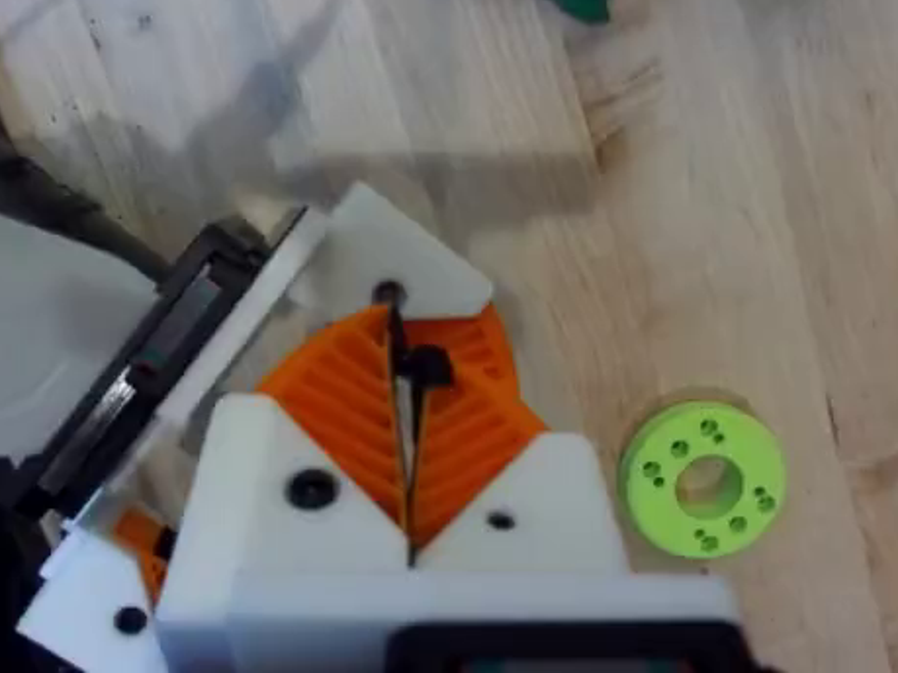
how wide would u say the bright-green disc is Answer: About 87 mm.
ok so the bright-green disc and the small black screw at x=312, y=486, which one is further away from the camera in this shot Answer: The bright-green disc.
